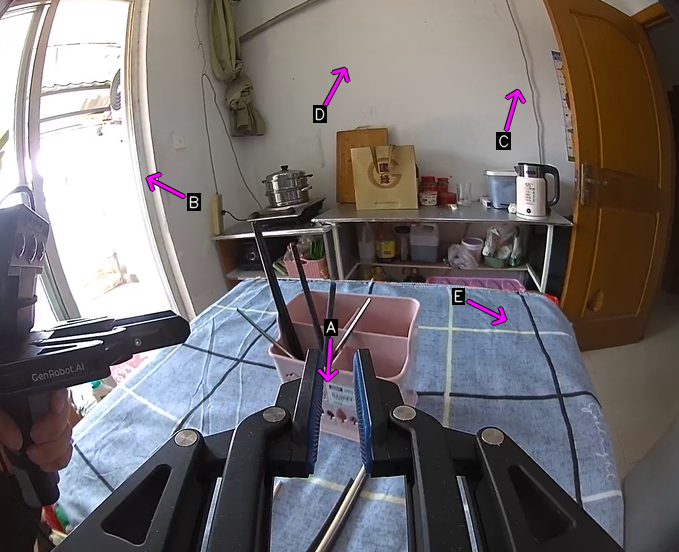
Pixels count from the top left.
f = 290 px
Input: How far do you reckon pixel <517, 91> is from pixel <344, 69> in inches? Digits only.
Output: 39.6
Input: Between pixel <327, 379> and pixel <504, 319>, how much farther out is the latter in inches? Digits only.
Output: 7.6
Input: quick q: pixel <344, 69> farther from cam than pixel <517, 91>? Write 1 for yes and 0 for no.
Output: 1
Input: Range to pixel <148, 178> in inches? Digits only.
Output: 46.1
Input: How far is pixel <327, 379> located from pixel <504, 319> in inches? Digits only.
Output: 14.5
